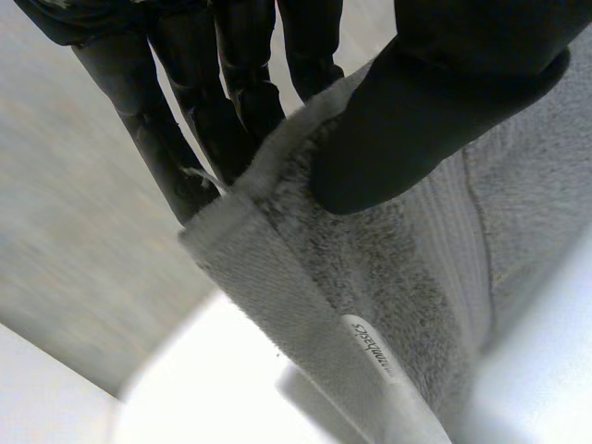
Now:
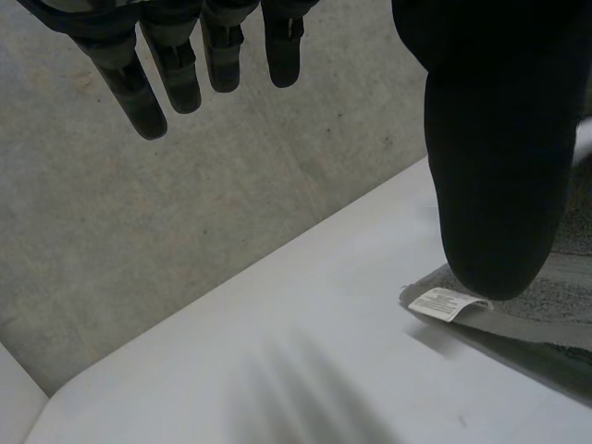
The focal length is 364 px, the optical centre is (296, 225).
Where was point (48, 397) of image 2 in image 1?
[115, 397]
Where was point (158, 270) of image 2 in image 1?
[182, 268]
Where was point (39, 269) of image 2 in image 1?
[75, 292]
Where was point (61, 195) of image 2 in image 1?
[76, 221]
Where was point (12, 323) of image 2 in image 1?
[66, 344]
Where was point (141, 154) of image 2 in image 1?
[139, 164]
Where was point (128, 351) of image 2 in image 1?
[175, 346]
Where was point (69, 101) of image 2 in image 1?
[58, 130]
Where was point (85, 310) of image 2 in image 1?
[126, 318]
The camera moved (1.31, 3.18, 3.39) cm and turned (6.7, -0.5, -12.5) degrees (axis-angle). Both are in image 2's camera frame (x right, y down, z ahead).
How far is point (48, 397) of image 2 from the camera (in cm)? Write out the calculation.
Same point in image 1: (115, 397)
Lens distortion: small
With the camera's turn undone = (115, 397) rotated by (-6.7, 0.5, 12.5) degrees = (69, 404)
Shift in x = 69 - 48 = 21 px
Pixels from centre = 69 - 296 = -227 px
Depth = (focal length · move right - pixels from centre · move ahead) / shift = (364 · 1.31 - (-227) · 3.39) / 21 = (476.84 - (-769.53)) / 21 = 1246.37 / 21 = 59.4 cm
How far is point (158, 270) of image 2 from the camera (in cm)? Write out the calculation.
Same point in image 1: (182, 268)
Lens distortion: small
With the camera's turn undone = (182, 268) rotated by (-6.7, 0.5, 12.5) degrees = (172, 285)
Shift in y = 285 - 270 = 15 px
Pixels from centre = 285 - 225 = 60 px
Depth = (focal length · move down - pixels from centre · move ahead) / shift = (364 · 3.18 - 60 · 3.39) / 15 = (1157.52 - 203.4) / 15 = 954.12 / 15 = 63.6 cm
